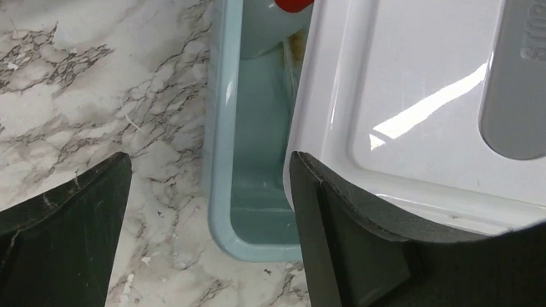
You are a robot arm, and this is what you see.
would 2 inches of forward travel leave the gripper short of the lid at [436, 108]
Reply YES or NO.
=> NO
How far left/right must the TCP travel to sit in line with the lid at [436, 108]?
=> right: 11.2 centimetres
